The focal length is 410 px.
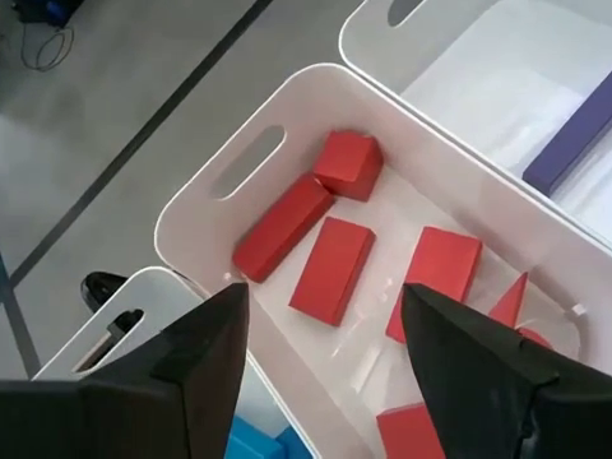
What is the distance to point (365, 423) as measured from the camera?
229mm

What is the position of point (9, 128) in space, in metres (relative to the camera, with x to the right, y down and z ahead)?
(-1.550, -0.531, 2.043)

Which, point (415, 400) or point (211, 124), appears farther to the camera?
point (211, 124)

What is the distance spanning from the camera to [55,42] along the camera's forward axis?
83.31 inches

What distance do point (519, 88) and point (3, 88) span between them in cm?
275.8

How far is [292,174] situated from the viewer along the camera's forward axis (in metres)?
0.27

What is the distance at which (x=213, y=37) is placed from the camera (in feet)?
5.39

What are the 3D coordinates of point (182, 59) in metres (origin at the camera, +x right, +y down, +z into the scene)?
(-0.510, -0.705, 1.676)

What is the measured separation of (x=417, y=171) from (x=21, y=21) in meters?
3.01

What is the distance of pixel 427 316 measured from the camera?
0.298 ft

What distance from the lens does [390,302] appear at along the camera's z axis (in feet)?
0.80

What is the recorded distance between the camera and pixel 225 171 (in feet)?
0.81

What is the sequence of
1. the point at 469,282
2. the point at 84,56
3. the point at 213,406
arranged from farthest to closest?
the point at 84,56 > the point at 469,282 > the point at 213,406

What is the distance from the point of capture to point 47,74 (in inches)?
80.86

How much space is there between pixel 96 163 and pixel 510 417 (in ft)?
6.23

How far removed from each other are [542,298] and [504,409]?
0.17 meters

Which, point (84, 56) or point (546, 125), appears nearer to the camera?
point (546, 125)

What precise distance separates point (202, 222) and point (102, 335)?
0.292 ft

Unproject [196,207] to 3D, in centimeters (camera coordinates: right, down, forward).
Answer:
(-6.3, -1.3, 23.6)

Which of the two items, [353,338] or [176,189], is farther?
[176,189]

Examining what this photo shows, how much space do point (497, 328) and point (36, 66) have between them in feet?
8.81

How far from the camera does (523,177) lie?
22.5cm

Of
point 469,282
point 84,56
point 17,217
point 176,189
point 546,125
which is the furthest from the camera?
point 84,56
